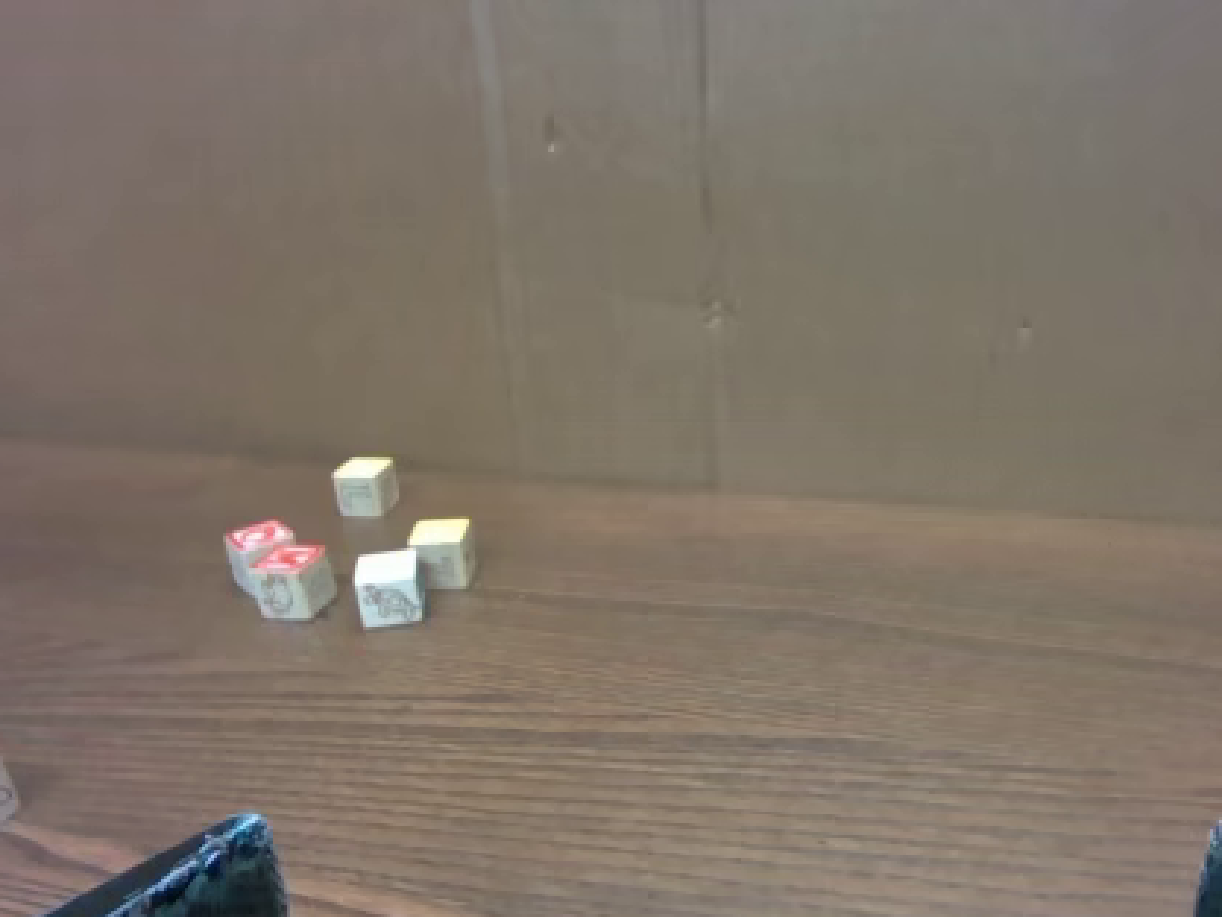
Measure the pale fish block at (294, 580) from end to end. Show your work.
Physical size ≈ 4.1 cm
Opposite edges: (289, 545), (301, 620)
Size in pixels = √((301 − 289)² + (620 − 545)²) = 76 px
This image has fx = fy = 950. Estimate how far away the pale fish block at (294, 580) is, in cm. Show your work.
Distance from the camera = focal length × physical size / size in pixels = 950 × 4.1 / 76 = 51.2 cm
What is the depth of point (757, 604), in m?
0.513
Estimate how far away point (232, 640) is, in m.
0.491
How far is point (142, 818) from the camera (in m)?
0.372
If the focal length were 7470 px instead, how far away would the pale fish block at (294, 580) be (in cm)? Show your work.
Distance from the camera = focal length × physical size / size in pixels = 7470 × 4.1 / 76 = 403.0 cm
